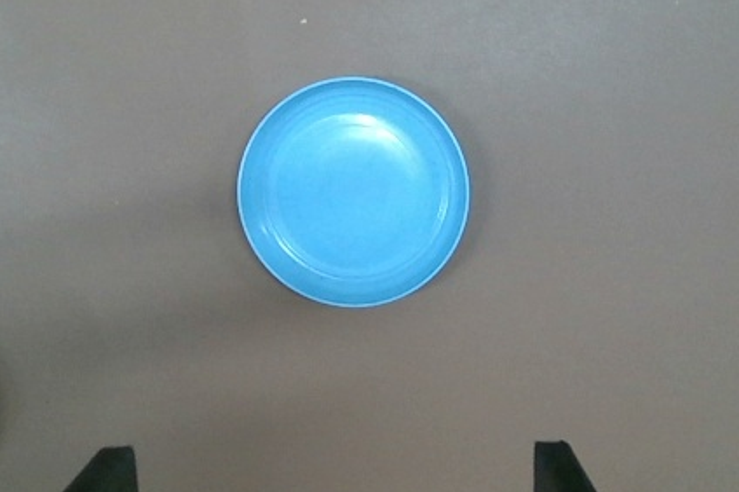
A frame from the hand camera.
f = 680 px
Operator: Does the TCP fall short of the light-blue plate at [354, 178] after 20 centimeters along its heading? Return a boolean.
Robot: True
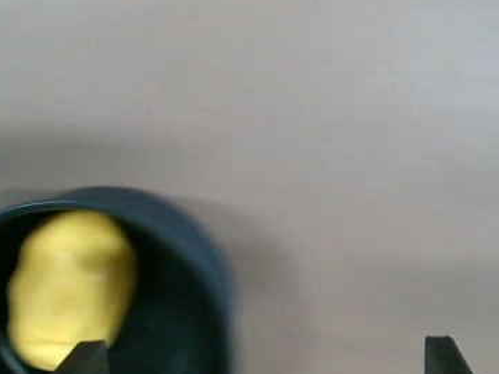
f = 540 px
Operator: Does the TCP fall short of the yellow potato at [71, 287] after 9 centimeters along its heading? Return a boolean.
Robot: True
